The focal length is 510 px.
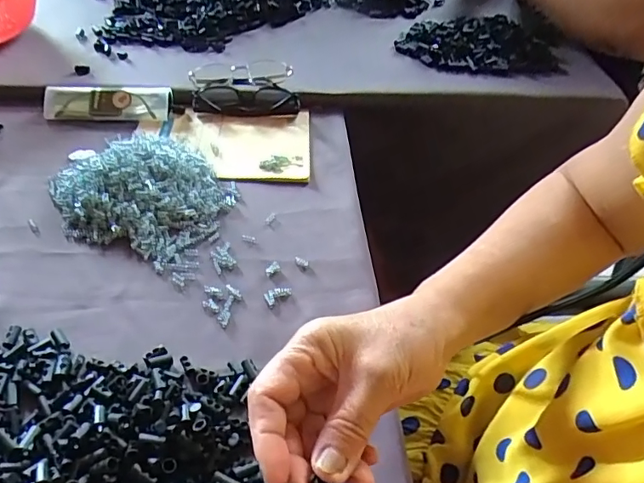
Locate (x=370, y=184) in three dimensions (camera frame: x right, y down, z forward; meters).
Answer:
(0.067, -0.080, 0.730)

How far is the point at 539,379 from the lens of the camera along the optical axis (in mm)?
415

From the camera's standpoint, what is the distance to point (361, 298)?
1.485ft

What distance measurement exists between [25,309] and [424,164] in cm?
53.9

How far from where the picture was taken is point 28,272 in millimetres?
442

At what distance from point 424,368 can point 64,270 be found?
0.338m

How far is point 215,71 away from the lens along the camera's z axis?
2.167 ft

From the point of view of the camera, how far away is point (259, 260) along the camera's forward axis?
0.469 m

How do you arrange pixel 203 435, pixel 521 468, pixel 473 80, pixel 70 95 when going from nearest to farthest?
pixel 203 435
pixel 521 468
pixel 70 95
pixel 473 80

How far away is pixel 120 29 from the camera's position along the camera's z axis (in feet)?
2.457

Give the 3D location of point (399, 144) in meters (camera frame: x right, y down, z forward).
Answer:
(0.104, -0.133, 0.705)

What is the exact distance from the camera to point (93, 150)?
55.9 cm

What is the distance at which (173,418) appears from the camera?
1.097 ft

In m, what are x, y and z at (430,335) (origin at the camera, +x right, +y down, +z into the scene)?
(0.060, 0.053, 0.290)

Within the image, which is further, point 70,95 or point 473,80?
point 473,80

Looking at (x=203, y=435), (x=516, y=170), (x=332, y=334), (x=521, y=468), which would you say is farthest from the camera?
(x=516, y=170)

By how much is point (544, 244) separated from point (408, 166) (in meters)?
0.373

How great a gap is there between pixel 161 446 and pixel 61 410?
8.0 cm

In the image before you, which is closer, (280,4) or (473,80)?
(473,80)

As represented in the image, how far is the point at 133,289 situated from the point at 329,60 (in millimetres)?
554

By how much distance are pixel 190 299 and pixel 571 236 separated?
302 millimetres

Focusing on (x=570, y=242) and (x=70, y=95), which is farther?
(x=70, y=95)

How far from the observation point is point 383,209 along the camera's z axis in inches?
29.80
